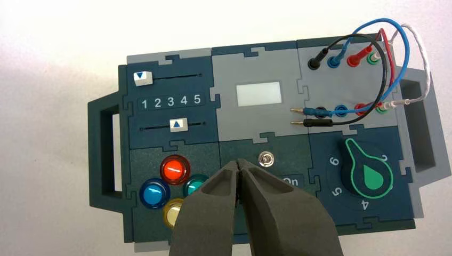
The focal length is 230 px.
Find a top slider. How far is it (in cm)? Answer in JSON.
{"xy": [143, 79], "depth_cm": 25.1}
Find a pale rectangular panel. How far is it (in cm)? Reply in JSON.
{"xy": [259, 94], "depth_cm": 26.0}
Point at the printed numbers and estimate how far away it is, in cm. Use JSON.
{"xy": [171, 101], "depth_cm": 26.1}
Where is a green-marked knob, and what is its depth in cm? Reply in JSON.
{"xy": [368, 169], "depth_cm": 23.4}
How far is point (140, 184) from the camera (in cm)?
25.0
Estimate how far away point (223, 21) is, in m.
0.364
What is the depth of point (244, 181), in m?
0.118
